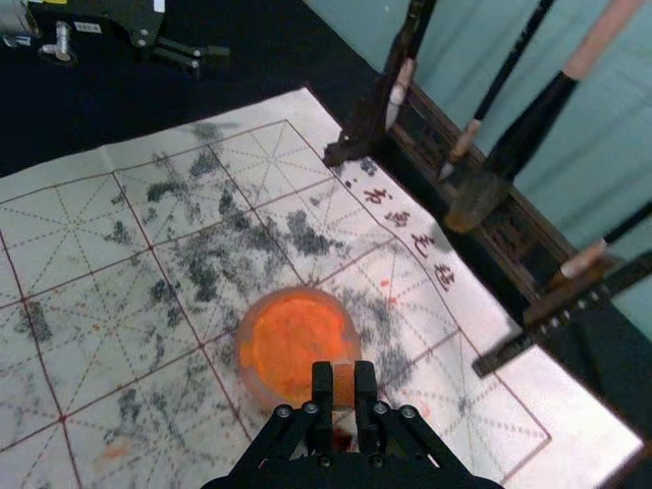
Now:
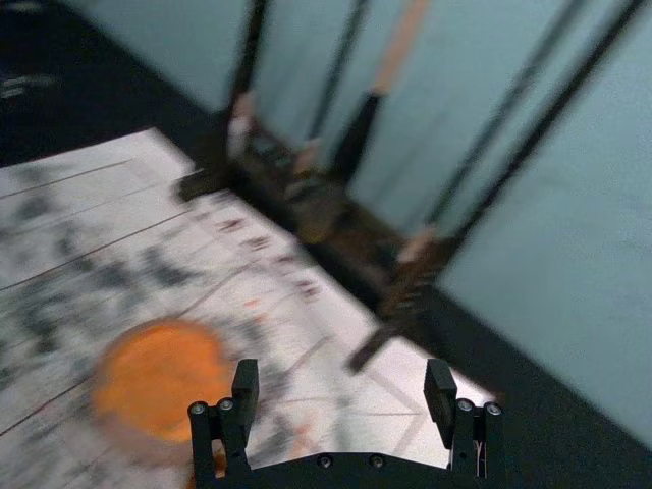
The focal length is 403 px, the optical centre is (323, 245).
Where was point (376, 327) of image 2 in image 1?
[515, 331]
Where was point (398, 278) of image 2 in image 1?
[555, 290]
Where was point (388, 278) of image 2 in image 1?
[541, 284]
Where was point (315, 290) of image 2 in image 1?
[453, 279]
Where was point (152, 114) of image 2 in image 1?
[310, 70]
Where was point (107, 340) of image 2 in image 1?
[253, 297]
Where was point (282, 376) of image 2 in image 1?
[405, 364]
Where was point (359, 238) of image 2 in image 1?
[513, 235]
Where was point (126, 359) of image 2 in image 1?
[267, 320]
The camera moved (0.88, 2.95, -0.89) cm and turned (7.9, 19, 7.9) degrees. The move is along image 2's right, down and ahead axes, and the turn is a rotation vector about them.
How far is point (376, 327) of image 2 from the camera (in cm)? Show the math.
In image 1: (515, 331)
Lens distortion: small
Without the rotation = (515, 331) rotated by (-7.9, -19, -7.9) degrees = (385, 363)
Parallax in y = 363 - 327 = 36 px
Pixels from centre = 363 - 245 = 118 px
Depth = (focal length · move down - pixels from centre · move ahead) / parallax = (403 · 2.95 - 118 · (-0.89)) / 36 = (1188.85 - (-105.02)) / 36 = 1293.87 / 36 = 35.9 cm
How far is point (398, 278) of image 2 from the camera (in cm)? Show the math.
In image 1: (555, 290)
Lens distortion: small
Without the rotation = (555, 290) rotated by (-7.9, -19, -7.9) degrees = (411, 318)
Parallax in y = 318 - 278 = 40 px
Pixels from centre = 318 - 245 = 73 px
Depth = (focal length · move down - pixels from centre · move ahead) / parallax = (403 · 2.95 - 73 · (-0.89)) / 40 = (1188.85 - (-64.97)) / 40 = 1253.82 / 40 = 31.3 cm
